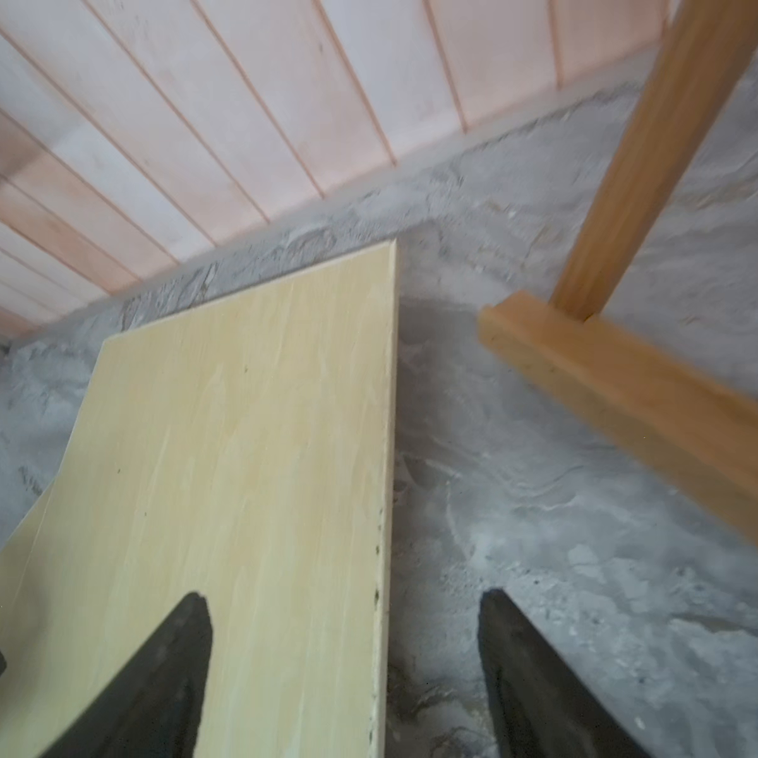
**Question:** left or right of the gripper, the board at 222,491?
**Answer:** Left.

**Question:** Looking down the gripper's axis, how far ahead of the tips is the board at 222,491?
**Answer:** Roughly 13.3 centimeters.

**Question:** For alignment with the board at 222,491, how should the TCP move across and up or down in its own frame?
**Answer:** 7.7 centimeters left, 8.2 centimeters down.

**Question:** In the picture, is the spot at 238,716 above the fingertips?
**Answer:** No.

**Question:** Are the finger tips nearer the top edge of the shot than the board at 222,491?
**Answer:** No.

